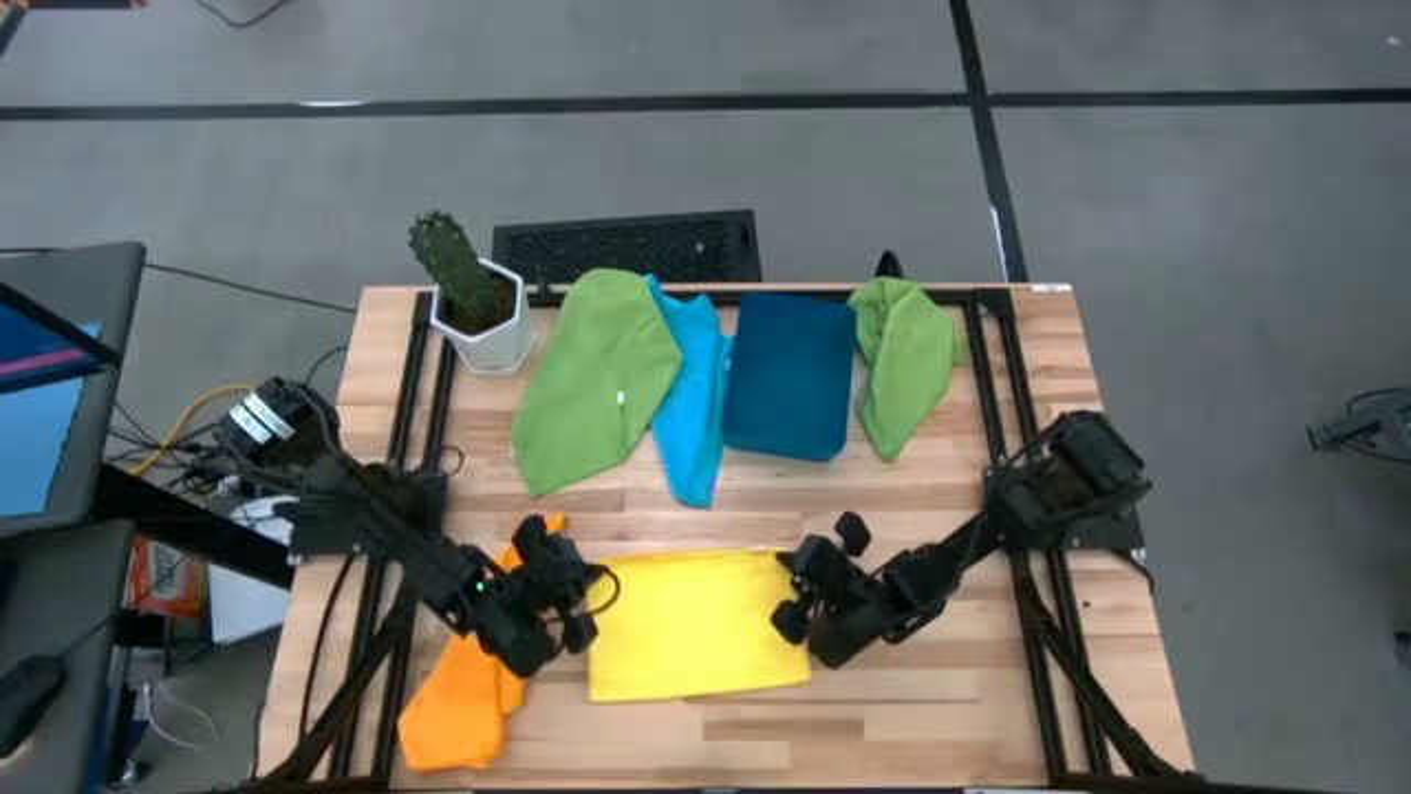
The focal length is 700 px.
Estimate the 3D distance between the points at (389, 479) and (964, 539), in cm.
69.1
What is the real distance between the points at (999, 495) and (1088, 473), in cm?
8.1
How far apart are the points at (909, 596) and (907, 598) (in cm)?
0.4
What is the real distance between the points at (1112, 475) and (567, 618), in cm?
62.2
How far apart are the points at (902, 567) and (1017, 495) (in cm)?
17.5
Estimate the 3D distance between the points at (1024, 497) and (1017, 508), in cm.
1.2
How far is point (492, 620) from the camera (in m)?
0.77
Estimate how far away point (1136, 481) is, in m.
0.65
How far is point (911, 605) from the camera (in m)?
0.80
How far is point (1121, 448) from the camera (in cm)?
65.5
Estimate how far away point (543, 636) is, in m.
0.78
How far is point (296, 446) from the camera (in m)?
0.70
